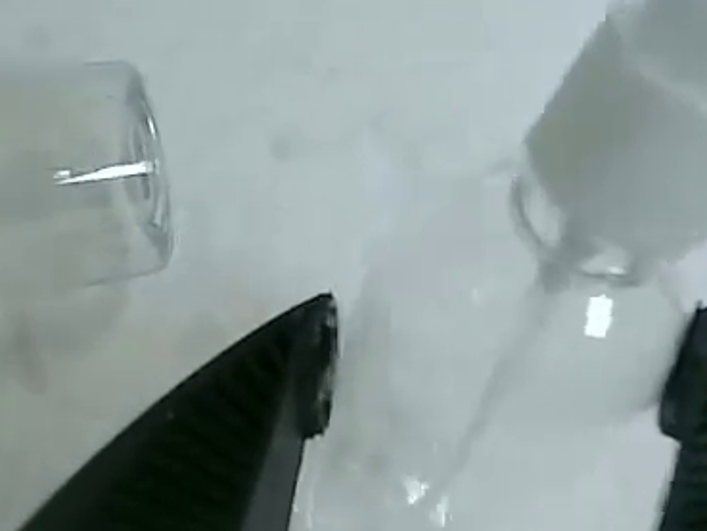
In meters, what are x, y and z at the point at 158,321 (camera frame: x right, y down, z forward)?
(-0.043, 0.012, 0.197)

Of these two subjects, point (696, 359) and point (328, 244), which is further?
point (328, 244)

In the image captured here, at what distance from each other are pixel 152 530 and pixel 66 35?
15.9 centimetres

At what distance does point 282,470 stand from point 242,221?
0.106 m

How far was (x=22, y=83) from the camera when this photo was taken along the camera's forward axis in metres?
0.207

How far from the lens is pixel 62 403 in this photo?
0.182 m

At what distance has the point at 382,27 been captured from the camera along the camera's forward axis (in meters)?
0.252

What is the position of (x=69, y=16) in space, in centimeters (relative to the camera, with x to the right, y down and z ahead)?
(-7.1, -6.3, 22.0)

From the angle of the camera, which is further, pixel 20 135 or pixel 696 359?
pixel 20 135

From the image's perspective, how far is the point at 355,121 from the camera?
9.17 inches

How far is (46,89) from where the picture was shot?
20.9 centimetres

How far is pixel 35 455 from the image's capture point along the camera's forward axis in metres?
0.176

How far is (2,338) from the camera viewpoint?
7.26 inches

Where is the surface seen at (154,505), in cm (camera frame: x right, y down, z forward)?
(-2.1, 2.5, 9.5)

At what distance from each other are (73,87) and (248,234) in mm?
54

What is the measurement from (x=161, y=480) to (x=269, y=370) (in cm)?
2.6

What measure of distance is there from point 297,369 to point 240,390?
0.010m

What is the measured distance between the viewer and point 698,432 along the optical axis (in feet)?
0.338

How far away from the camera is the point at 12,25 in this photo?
0.213 m
